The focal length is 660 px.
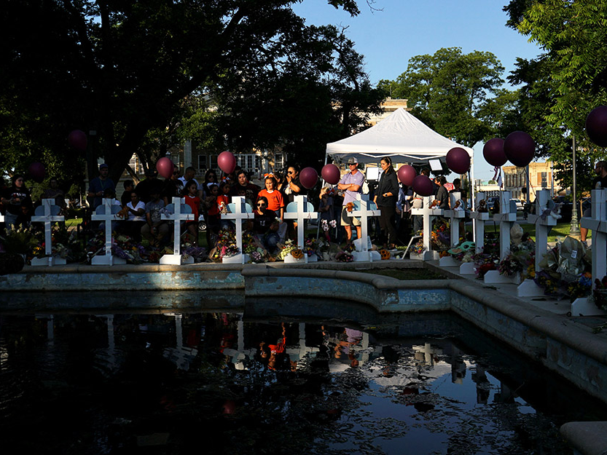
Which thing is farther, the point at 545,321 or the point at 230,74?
the point at 230,74

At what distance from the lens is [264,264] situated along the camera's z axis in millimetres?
11498

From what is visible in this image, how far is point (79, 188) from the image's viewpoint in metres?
57.2

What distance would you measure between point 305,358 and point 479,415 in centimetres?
227

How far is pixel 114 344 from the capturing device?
25.2 feet

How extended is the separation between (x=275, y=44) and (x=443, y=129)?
1519 inches

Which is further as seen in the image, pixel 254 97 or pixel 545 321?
pixel 254 97

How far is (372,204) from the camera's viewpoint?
525 inches

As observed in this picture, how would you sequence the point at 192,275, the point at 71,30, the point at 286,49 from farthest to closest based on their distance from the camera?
the point at 286,49, the point at 71,30, the point at 192,275

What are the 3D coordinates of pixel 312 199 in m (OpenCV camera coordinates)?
(0.42, -1.24, 29.46)

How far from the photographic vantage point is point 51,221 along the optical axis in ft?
42.5

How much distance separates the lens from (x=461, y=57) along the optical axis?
58386 mm

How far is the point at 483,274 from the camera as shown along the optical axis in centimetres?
989

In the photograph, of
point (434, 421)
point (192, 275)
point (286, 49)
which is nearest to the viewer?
point (434, 421)

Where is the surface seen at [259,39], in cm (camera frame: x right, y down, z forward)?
(-141, -597, 2079)

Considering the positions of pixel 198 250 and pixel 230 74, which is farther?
pixel 230 74

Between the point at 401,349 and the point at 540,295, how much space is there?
6.46 feet

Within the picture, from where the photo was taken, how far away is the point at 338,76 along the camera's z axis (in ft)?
102

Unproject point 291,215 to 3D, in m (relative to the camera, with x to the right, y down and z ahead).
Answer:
(-0.23, -0.25, 12.98)

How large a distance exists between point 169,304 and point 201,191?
404 centimetres

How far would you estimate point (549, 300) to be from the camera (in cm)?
781

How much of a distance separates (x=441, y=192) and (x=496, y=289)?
21.2 feet

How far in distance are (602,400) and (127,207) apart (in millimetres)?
9933
